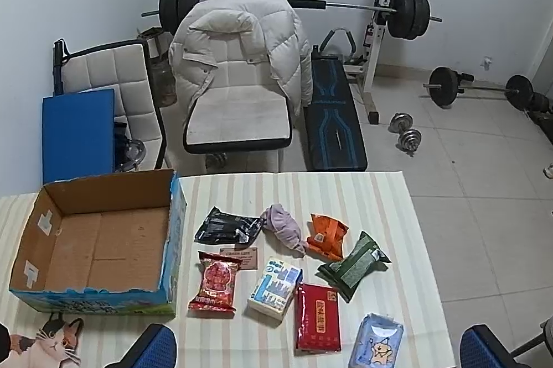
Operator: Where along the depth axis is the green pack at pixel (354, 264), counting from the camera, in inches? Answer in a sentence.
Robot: Looking through the camera, the green pack at pixel (354, 264) is about 24.3 in away.
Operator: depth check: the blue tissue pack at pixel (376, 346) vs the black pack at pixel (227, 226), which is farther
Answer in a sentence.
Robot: Comparing how far the blue tissue pack at pixel (376, 346) and the black pack at pixel (227, 226) are from the camera, the farther is the black pack.
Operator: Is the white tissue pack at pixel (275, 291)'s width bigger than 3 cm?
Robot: yes
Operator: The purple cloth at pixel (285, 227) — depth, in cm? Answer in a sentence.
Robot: The purple cloth at pixel (285, 227) lies at roughly 63.8 cm from the camera.
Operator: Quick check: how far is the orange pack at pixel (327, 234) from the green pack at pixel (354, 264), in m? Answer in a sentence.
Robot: The estimated distance from the green pack at pixel (354, 264) to the orange pack at pixel (327, 234) is 0.076 m.
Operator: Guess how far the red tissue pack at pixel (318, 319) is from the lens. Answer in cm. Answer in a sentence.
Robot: The z-distance from the camera to the red tissue pack at pixel (318, 319) is 56.7 cm.
